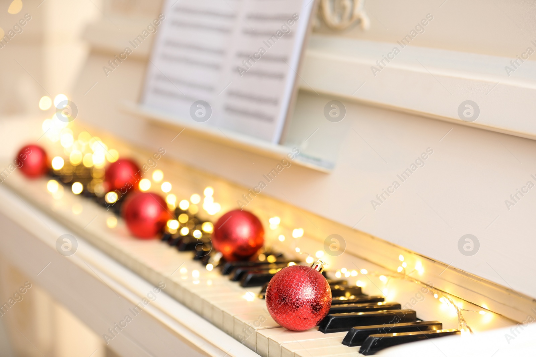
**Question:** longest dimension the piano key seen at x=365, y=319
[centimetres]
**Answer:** 9.0

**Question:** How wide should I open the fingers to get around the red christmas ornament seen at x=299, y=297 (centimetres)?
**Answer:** 6.0

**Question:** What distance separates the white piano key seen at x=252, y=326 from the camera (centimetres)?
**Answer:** 68.4

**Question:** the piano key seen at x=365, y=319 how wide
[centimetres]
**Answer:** 1.1

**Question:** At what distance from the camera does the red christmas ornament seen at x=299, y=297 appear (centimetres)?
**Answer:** 66.5

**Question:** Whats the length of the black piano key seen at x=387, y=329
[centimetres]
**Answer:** 8.8

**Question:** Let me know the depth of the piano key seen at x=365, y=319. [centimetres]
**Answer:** 69.0

